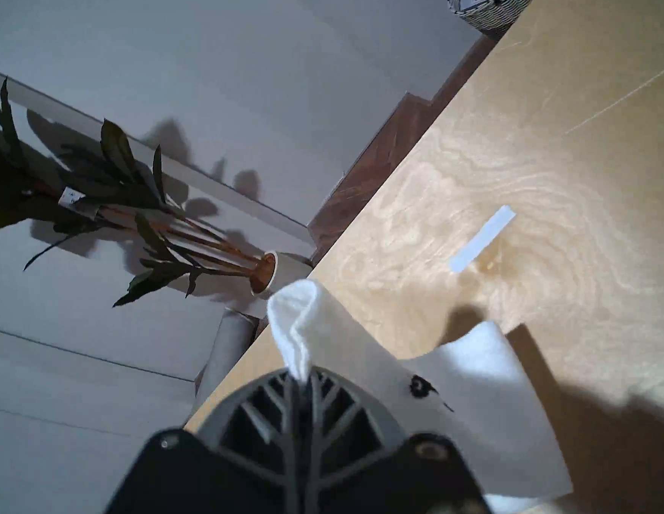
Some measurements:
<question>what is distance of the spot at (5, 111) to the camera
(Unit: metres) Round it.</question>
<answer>0.89</answer>
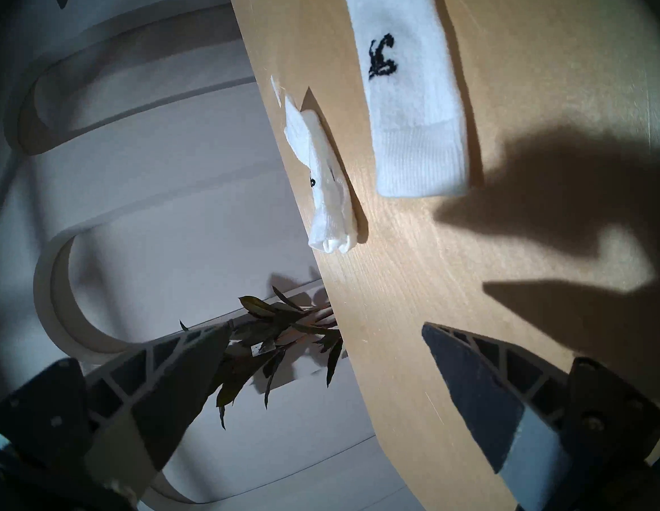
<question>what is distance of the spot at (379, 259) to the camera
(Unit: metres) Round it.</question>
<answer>0.23</answer>
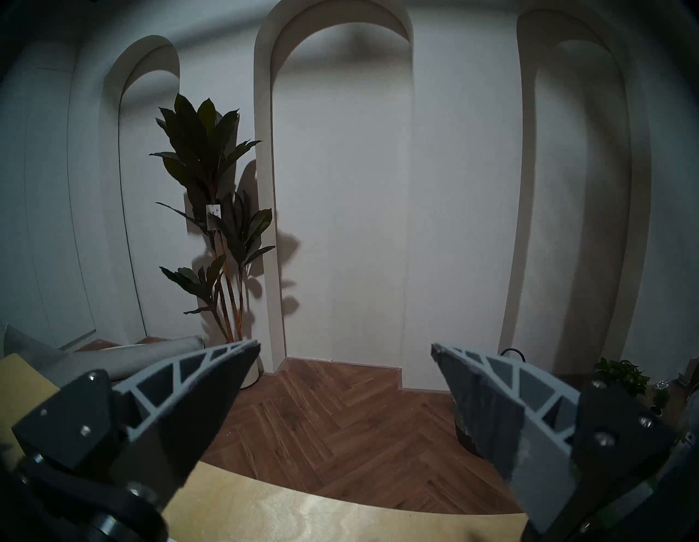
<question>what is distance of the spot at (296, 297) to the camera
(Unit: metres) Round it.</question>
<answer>1.69</answer>
